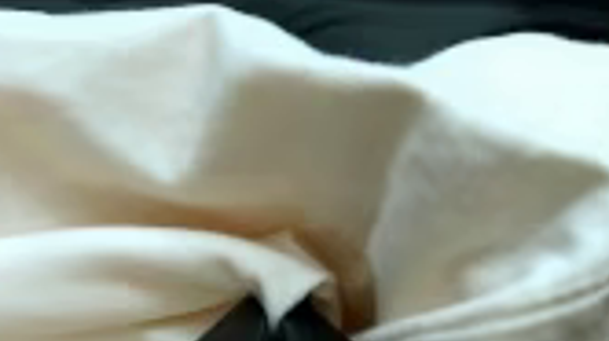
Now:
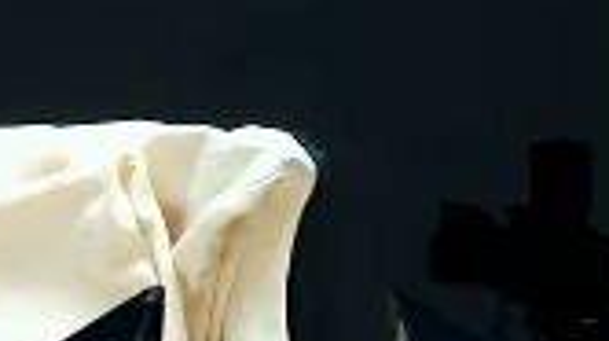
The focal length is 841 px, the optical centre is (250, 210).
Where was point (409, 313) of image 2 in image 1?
on the gripper
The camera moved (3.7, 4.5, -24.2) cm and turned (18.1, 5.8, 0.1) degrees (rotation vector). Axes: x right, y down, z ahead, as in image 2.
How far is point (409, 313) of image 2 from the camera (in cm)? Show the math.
In image 1: it moves with the camera, so can't triangulate
Depth by eye ≈ 15.2 cm
